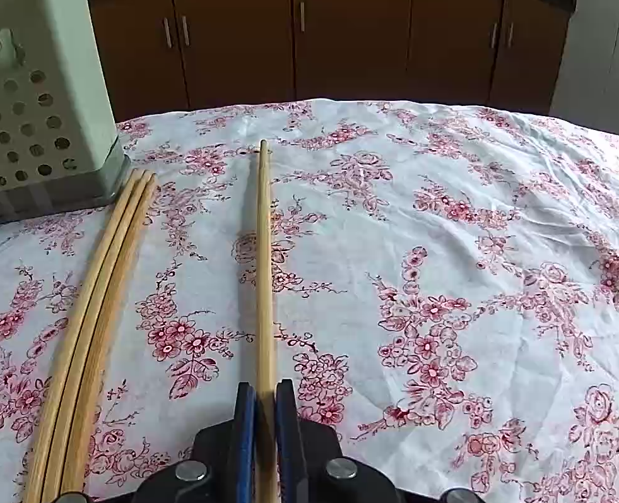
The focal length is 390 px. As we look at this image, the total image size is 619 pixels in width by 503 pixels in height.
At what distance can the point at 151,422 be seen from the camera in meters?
0.116

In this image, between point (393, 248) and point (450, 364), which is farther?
point (393, 248)

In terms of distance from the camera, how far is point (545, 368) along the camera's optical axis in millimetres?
135

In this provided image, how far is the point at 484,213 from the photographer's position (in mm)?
213

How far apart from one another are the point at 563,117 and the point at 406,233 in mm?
1715

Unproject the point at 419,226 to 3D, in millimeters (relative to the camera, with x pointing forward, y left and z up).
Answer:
(201, -58, 14)

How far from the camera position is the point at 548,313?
0.516 ft

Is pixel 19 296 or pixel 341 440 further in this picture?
pixel 19 296

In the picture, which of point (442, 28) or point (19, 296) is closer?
point (19, 296)

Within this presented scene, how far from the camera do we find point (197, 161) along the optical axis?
0.241 metres

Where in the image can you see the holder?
(13, 126)

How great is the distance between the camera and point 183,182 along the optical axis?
22.4 centimetres

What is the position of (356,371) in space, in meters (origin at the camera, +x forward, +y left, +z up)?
(0.135, -0.018, -0.043)

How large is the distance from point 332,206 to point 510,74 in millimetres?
1557

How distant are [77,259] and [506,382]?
0.206m

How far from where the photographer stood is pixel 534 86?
4.500 feet

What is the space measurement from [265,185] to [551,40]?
66.83 inches

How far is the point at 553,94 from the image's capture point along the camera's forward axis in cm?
140.7
